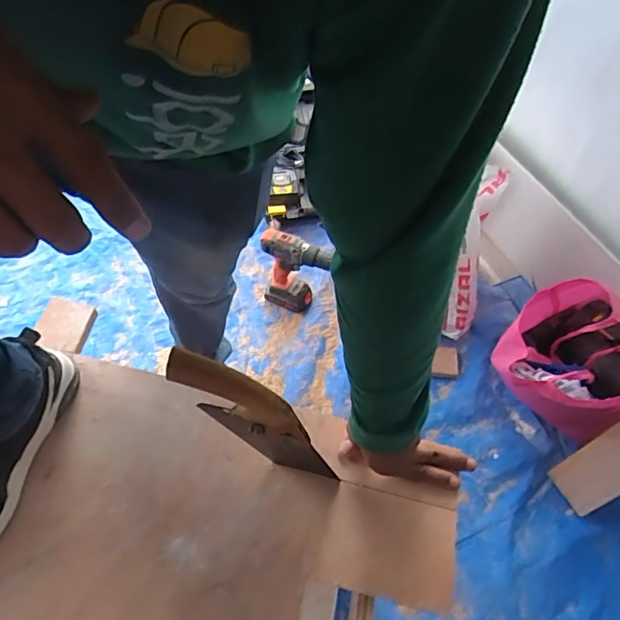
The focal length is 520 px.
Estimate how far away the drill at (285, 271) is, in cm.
129.0
